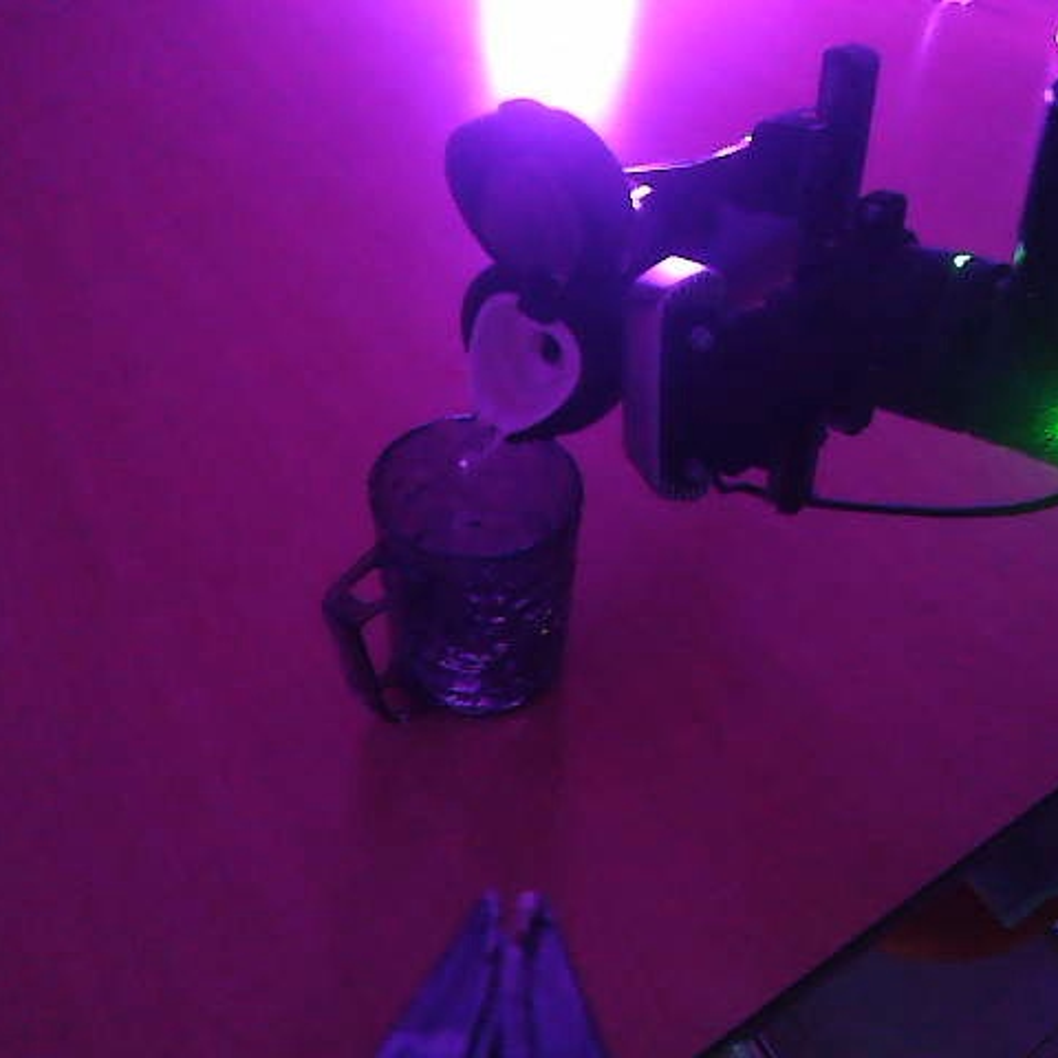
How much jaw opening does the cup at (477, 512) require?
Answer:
77mm
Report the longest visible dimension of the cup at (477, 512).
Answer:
116mm
